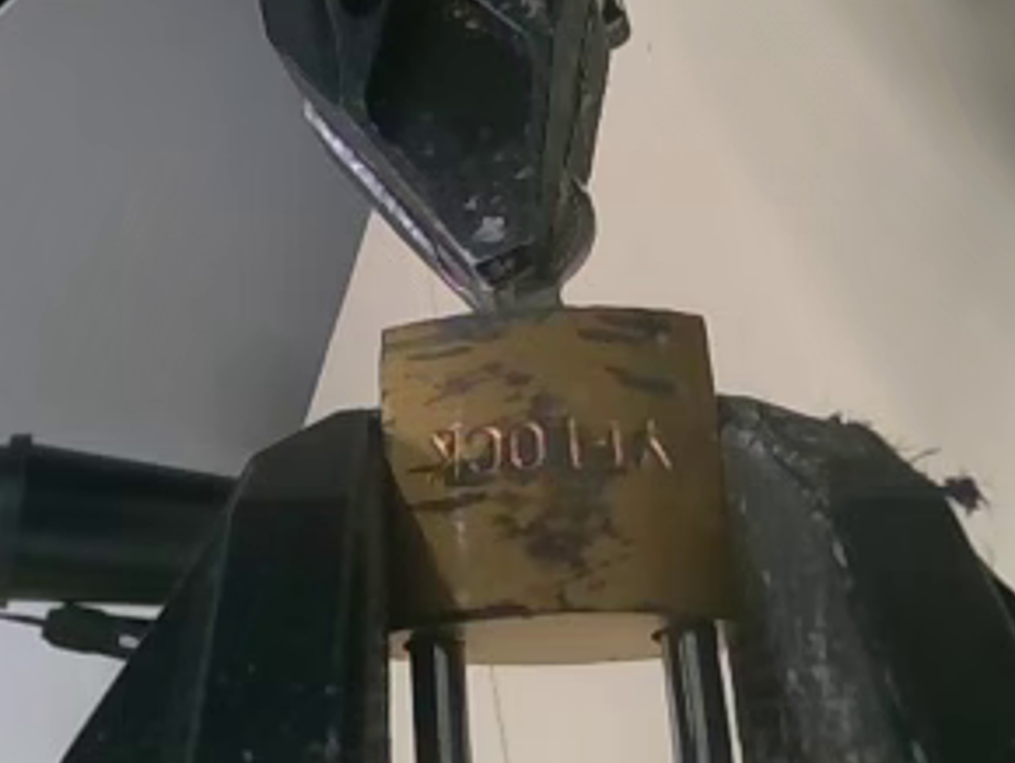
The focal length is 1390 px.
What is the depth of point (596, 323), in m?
0.097
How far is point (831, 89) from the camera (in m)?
0.287
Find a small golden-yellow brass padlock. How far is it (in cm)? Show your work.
Location: (558, 474)
Edges: (551, 309), (563, 659)
Apparent size = √((563 − 551)² + (659 − 309)²) = 350 px
True size ≈ 2.5 cm
Depth = focal length × true size ÷ apparent size = 1390 × 2.5 ÷ 350 = 9.9 cm
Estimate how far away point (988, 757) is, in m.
0.062
